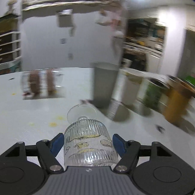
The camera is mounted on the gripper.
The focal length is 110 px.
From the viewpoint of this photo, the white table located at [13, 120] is 21.9 cm away.
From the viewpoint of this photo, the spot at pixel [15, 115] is 23.5 cm away.
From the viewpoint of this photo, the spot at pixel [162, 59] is 179.0 cm away.
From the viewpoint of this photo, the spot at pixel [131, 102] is 32.6 cm away.
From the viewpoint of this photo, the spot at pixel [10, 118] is 22.2 cm away.
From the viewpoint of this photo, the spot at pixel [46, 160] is 6.1 cm away.
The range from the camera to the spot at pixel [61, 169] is 5.4 cm.
